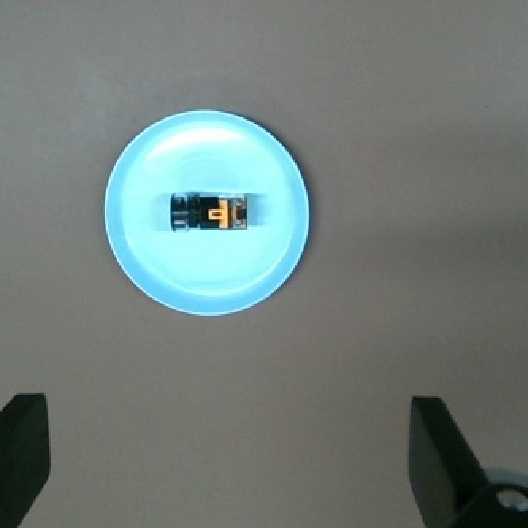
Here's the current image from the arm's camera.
the blue plate seen at (197, 271) L/R: left
gripper advance to level with the blue plate seen at (197, 271) (cm): 40
